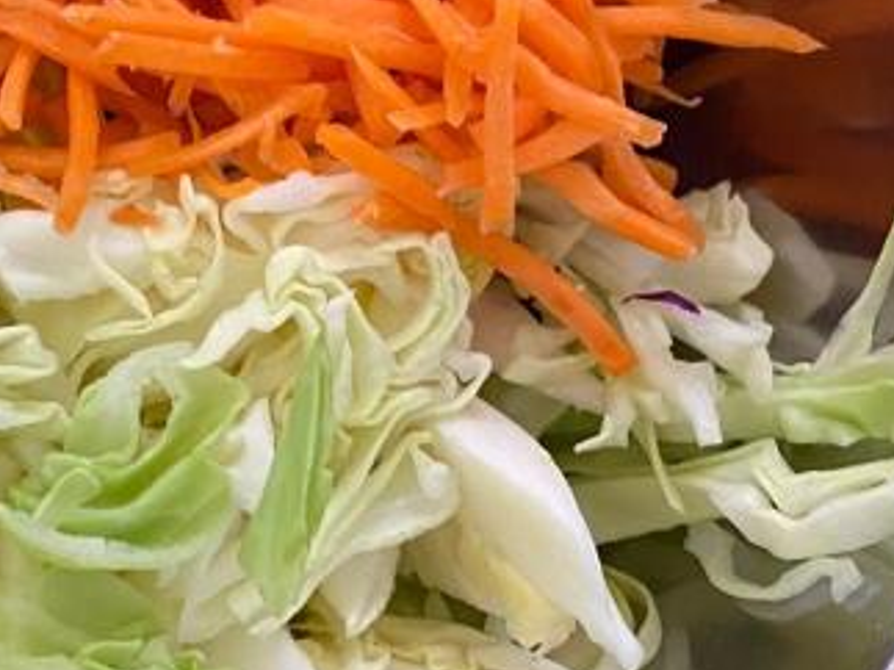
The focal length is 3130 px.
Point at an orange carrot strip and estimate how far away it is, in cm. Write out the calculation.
Position in the image: (480, 242)
Opposite edges: (319, 128), (635, 358)
Size in the image = √((635 - 319)² + (358 - 128)²) = 391 px
Physical size ≈ 5.5 cm
Distance = focal length · physical size / size in the image = 3130 · 5.5 / 391 = 44.0 cm
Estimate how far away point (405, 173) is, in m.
0.43
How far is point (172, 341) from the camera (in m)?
0.43
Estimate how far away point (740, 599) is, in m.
0.44
